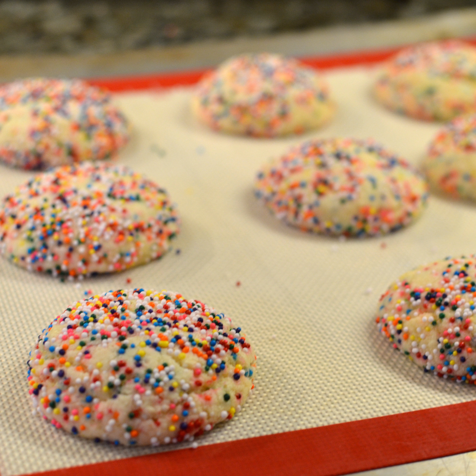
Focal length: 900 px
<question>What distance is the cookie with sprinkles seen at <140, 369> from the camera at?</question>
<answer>Around 24 centimeters</answer>
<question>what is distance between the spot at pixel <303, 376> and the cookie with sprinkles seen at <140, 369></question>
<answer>Around 5 centimeters</answer>
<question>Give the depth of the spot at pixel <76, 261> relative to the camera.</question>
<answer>Around 30 centimeters</answer>
